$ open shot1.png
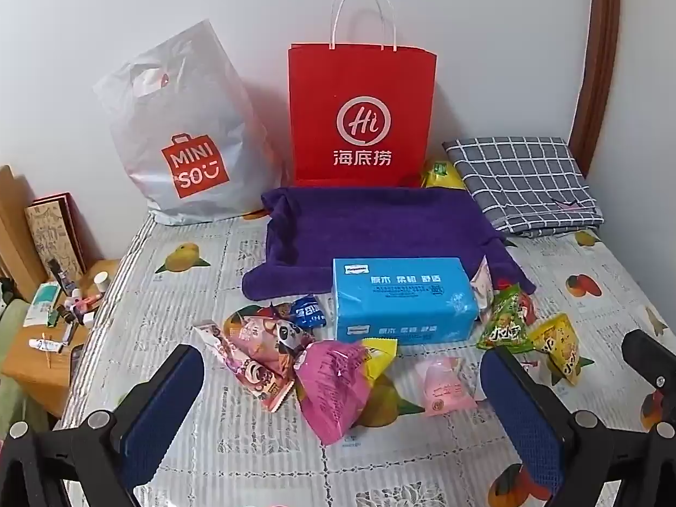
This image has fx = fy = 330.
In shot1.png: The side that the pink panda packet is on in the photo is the right.
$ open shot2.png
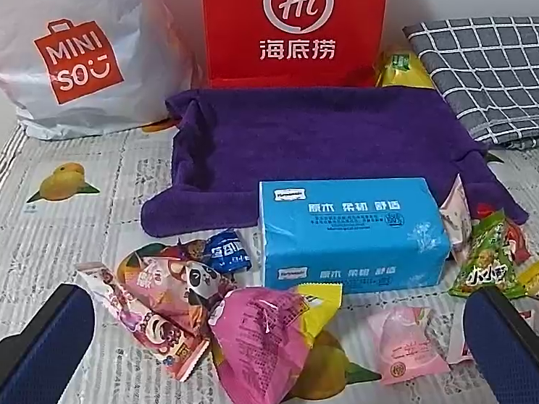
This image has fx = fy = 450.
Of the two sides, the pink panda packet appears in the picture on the left.
